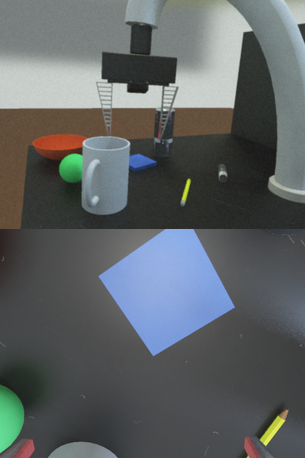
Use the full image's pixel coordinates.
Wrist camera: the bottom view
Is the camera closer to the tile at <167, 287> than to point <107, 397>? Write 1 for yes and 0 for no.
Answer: 1
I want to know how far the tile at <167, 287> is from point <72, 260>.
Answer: 71 mm
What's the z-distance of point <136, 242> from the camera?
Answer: 165 mm
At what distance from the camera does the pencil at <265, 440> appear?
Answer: 204 mm
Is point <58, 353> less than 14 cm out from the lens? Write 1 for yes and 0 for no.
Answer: 0
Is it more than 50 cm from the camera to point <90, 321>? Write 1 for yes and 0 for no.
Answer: 0
